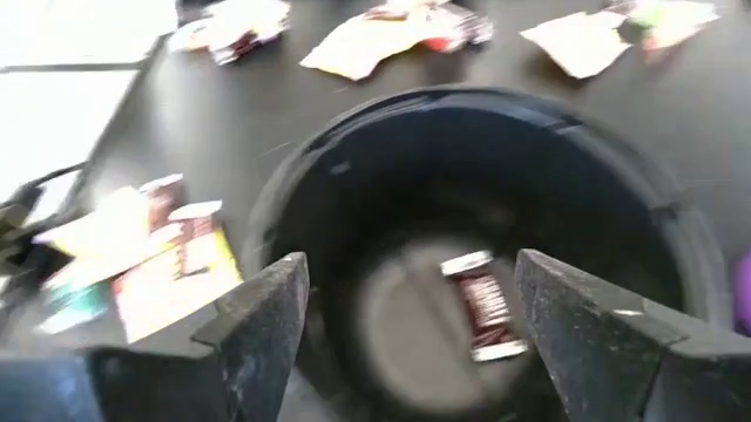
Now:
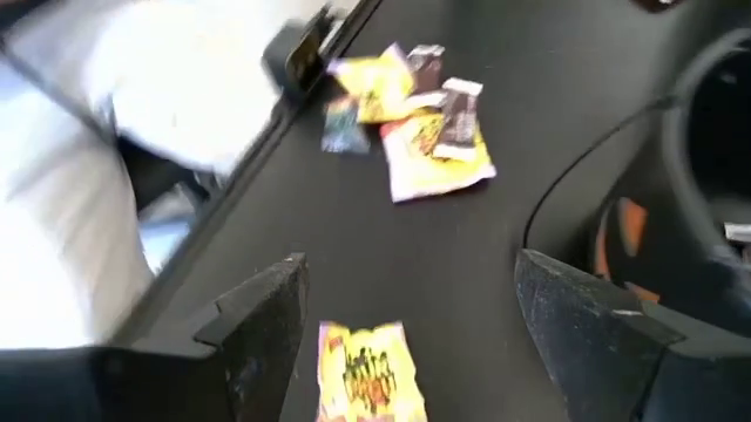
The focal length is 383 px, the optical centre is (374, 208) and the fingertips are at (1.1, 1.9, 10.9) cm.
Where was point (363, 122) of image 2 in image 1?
[94, 282]
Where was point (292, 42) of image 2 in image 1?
out of view
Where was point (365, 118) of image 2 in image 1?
[97, 278]
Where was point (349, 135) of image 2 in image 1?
[80, 302]
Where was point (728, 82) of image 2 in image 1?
[336, 174]
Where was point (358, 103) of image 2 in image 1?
[86, 265]
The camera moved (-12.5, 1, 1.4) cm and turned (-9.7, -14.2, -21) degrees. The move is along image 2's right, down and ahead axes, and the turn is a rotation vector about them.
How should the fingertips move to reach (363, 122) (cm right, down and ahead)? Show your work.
Same point in image 1: (94, 282)
Lens distortion: small
Without the rotation = (94, 282) rotated by (9.7, 14.2, 21) degrees = (222, 137)
Shift in x = 222 − 363 = -141 px
Pixels from centre = 222 − 374 = -152 px
Depth = (focal length × move right − pixels from centre × move ahead) / shift = (383 × (-12.5) − (-152) × 1.4) / (-141) = (-4787.5 − (-212.8)) / (-141) = -4574.7 / (-141) = 32.4 cm
Right of the camera = (x − centre x) × depth / focal length = (363 − 374) × 32.4 / 383 = -0.9 cm
Down from the camera = (y − centre y) × depth / focal length = (122 − 208) × 32.4 / 383 = -7.3 cm
Offset = (right, down, depth) − fingertips = (-0.9, -7.3, 32.4) − (1.1, 1.9, 10.9) = (-2.0, -9.2, 21.5) cm
Between the fingers? no
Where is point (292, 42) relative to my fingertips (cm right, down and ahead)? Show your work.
Same point in image 1: out of view, so can't triangulate
Depth ≈ 31.1 cm
Right of the camera = (x − centre x) × depth / focal length = (292 − 374) × 31.1 / 383 = -6.7 cm
Down from the camera = (y − centre y) × depth / focal length = (42 − 208) × 31.1 / 383 = -13.5 cm
Offset = (right, down, depth) − fingertips = (-6.7, -13.5, 31.1) − (1.1, 1.9, 10.9) = (-7.8, -15.4, 20.2) cm
Between the fingers? no
